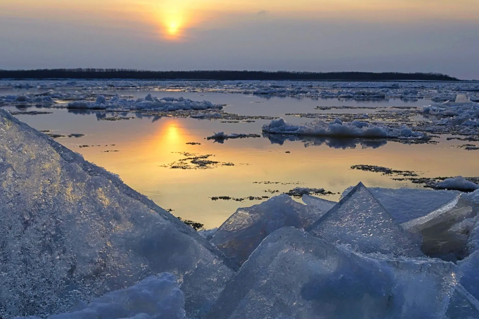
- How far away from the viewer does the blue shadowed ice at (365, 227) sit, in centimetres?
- It's 268.3 cm away.
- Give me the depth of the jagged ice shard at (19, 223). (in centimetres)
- About 239.8 cm.
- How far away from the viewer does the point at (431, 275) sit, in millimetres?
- I'd say 2247 mm.
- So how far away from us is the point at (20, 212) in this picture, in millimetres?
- Estimated at 2407 mm.
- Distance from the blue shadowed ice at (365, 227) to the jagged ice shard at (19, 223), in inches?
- approx 41.6 in
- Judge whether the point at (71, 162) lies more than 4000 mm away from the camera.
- No.
